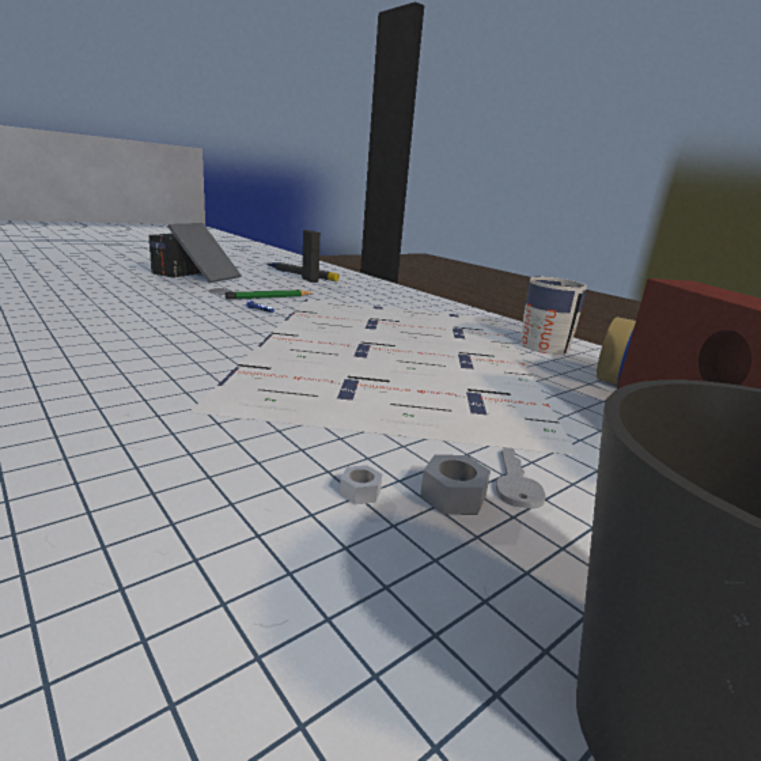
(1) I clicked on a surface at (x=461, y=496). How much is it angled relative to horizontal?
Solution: About 90 degrees
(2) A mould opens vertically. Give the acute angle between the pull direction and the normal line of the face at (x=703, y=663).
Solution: About 82 degrees
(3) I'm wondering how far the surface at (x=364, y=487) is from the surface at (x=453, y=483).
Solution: About 3.6 centimeters
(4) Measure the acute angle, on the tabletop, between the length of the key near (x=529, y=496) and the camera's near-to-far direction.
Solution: About 5 degrees
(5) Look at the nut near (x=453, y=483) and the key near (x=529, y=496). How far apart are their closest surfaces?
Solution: About 0.6 centimeters
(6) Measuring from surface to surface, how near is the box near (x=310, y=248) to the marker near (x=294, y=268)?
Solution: About 0.6 centimeters
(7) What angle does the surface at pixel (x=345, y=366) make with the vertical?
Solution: About 90 degrees
